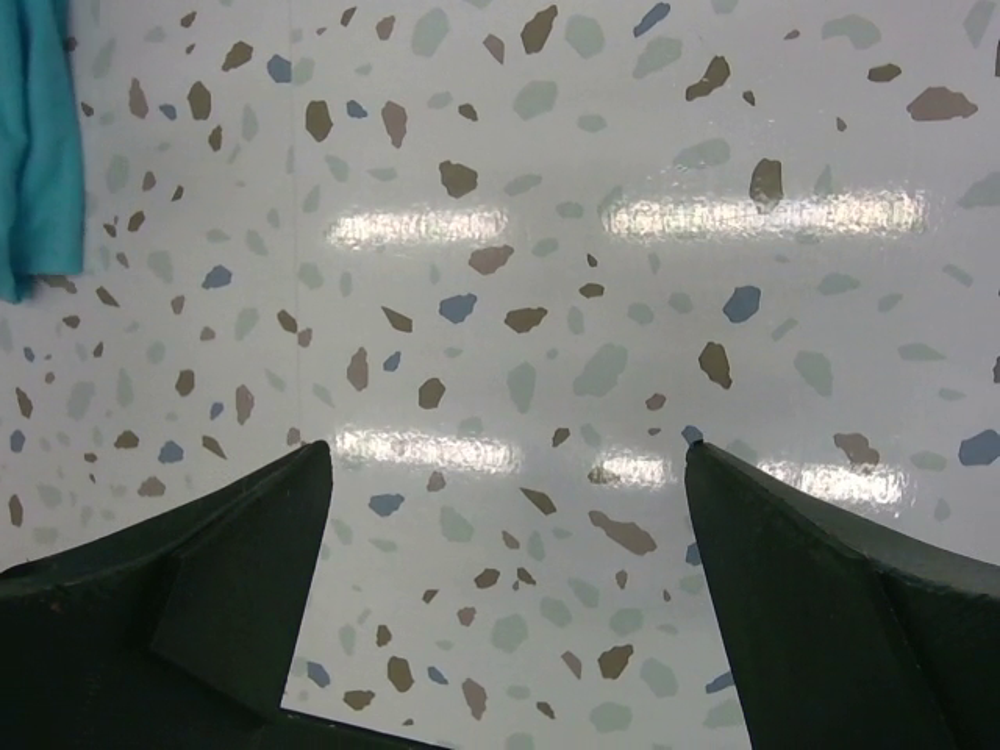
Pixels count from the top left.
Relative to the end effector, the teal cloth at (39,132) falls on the left.
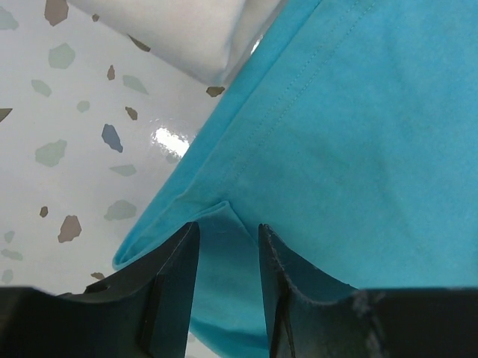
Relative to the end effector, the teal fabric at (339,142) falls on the right.
